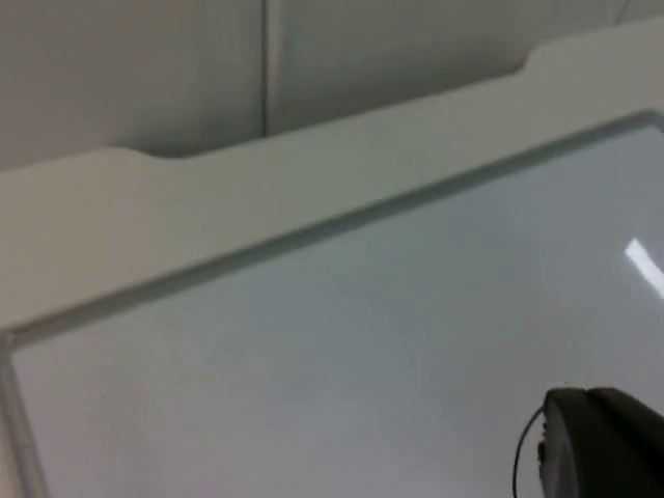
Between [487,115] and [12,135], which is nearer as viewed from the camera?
[12,135]

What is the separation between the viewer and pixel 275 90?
1.738 ft

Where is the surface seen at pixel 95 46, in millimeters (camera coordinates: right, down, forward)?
(-158, -140, 421)

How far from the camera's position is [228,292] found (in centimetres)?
43.3

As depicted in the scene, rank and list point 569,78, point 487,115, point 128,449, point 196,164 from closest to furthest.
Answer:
1. point 128,449
2. point 196,164
3. point 487,115
4. point 569,78

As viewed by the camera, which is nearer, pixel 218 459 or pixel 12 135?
pixel 218 459

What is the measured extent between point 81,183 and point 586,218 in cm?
38.9

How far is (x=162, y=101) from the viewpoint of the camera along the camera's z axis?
483mm

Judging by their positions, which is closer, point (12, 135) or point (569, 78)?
point (12, 135)

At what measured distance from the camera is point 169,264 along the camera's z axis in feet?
1.449

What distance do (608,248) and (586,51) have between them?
0.248m

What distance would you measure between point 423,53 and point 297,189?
7.43 inches

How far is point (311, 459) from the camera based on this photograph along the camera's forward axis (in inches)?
15.03

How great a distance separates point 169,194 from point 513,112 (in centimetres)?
31.1

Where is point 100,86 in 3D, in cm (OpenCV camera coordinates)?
(-16.5, -12.1, 44.8)

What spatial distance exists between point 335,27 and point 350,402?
0.957 ft

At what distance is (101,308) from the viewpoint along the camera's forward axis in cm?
41.6

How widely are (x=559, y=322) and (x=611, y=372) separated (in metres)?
0.047

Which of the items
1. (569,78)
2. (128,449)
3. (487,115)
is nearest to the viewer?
(128,449)

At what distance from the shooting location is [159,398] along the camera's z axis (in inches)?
15.34

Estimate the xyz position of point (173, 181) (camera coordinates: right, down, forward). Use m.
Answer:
(-0.123, -0.060, 0.482)

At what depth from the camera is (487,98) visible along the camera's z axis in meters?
0.580

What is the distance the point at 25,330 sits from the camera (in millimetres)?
401
